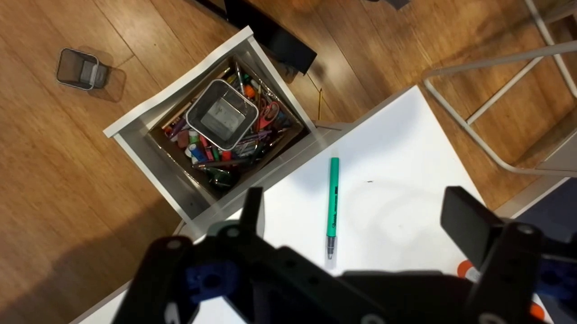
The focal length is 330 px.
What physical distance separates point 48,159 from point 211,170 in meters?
0.679

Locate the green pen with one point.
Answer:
[333,198]

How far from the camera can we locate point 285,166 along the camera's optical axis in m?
0.518

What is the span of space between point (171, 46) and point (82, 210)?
0.601 meters

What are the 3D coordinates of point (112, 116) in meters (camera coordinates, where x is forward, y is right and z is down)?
(1.031, -0.556, -0.148)

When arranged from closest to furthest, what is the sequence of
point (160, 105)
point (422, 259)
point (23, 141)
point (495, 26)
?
point (422, 259), point (160, 105), point (23, 141), point (495, 26)

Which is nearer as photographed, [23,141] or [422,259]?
[422,259]

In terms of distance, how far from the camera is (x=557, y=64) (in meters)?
1.186

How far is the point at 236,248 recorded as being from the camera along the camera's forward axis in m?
0.109

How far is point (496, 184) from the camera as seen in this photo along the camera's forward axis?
1224mm

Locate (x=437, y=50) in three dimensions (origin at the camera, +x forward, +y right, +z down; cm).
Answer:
(113.2, 50.4, -38.8)

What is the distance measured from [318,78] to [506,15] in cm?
69.4

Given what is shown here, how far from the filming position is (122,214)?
1084 millimetres

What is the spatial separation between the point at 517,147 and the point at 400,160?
1084 millimetres

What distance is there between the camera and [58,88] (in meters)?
0.997

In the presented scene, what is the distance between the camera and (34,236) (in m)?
1.066

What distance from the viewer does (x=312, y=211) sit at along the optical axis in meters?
0.390
